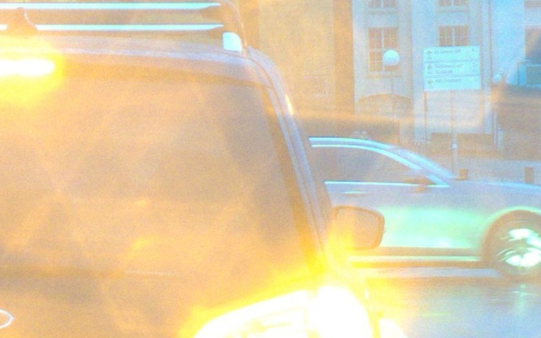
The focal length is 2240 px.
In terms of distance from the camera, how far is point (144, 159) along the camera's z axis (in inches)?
187

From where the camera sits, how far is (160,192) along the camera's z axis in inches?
186

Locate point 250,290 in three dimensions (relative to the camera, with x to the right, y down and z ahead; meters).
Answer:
(-0.04, 0.26, 4.82)

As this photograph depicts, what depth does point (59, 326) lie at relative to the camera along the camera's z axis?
15.6 feet

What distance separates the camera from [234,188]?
4737mm

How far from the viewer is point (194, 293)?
15.6 ft

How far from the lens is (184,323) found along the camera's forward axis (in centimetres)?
475

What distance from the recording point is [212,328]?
15.6 ft

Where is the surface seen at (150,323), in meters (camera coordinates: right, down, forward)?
(-0.25, 0.32, 4.73)

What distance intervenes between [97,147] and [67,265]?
28 centimetres

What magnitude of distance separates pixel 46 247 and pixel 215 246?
36cm

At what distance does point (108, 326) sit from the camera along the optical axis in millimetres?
4715

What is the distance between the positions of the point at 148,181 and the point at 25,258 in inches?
12.3

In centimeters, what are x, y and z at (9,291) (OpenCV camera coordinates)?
(-55, 26, 474)

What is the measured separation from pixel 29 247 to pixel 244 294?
1.53 feet

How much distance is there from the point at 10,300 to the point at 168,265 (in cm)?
34

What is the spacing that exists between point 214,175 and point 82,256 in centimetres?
40

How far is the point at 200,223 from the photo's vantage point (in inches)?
187
